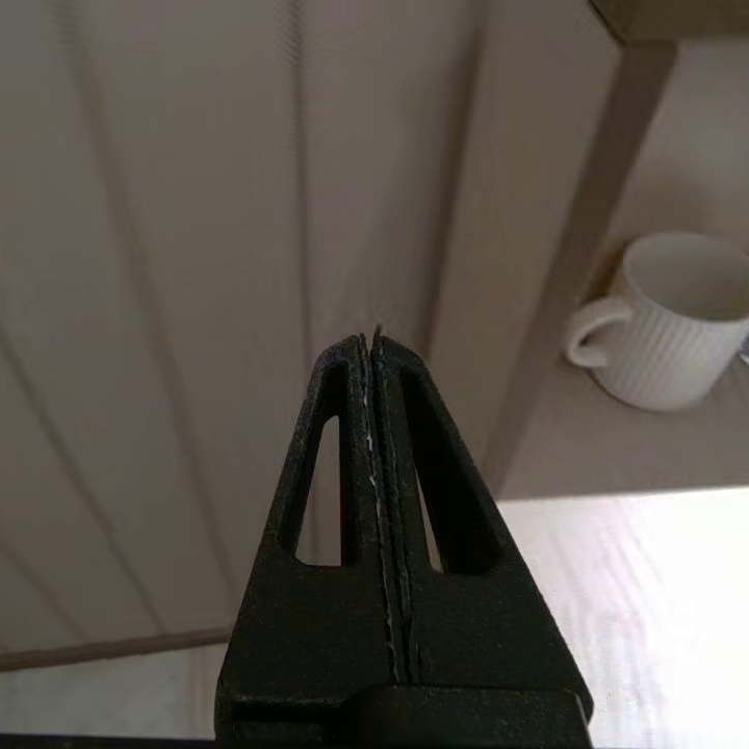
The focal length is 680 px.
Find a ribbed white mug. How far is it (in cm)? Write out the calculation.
Location: (655, 336)
Opposite edges: (609, 391), (728, 245)
Span in pixels = √((728 - 609)² + (391 - 245)²) = 188 px
Physical span ≈ 13.0 cm
Depth = focal length × physical span / span in pixels = 680 × 13.0 / 188 = 47.0 cm
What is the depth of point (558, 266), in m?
0.281
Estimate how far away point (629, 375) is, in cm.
48.4
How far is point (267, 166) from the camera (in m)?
0.461
